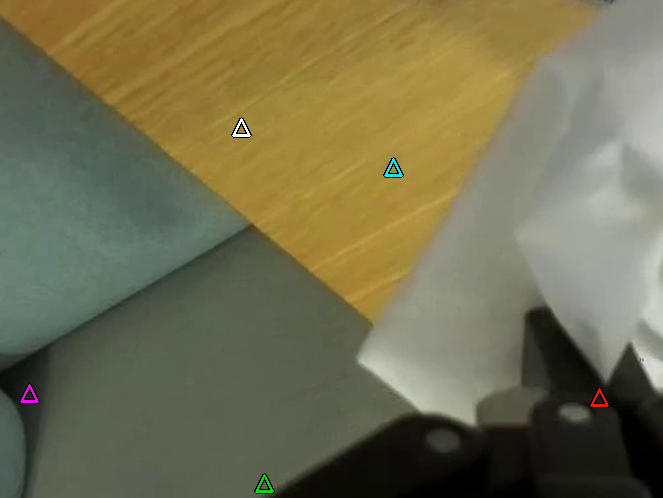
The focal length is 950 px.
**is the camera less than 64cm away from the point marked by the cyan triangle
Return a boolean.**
True

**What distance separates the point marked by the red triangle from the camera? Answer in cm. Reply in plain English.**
The range from the camera to the point marked by the red triangle is 13.3cm.

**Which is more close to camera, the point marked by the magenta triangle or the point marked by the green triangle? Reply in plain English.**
In the depth comparison of the point marked by the magenta triangle and the point marked by the green triangle, the closer one is the point marked by the green triangle.

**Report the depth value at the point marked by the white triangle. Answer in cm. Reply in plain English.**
Looking through the camera, the point marked by the white triangle is about 31.7cm away.

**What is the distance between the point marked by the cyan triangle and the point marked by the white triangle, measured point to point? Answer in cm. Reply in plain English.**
The estimated distance from the point marked by the white triangle to the point marked by the cyan triangle is 5.6cm.

